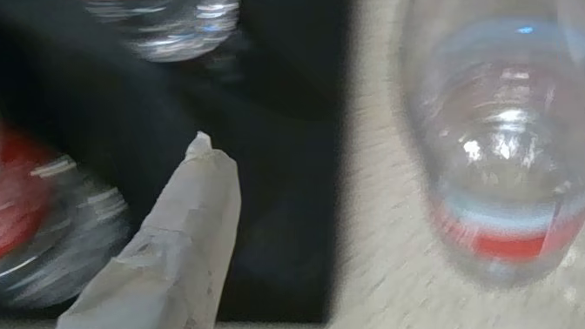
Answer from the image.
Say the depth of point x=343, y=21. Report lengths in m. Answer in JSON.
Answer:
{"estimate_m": 0.326}
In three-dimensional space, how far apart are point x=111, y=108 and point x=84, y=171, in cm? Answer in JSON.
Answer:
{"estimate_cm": 4.0}
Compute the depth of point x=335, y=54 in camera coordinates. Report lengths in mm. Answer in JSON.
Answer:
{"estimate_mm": 318}
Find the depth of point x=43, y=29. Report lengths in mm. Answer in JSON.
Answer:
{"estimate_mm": 392}
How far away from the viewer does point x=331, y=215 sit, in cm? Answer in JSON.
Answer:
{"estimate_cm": 27.7}
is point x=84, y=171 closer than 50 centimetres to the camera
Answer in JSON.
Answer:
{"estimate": true}
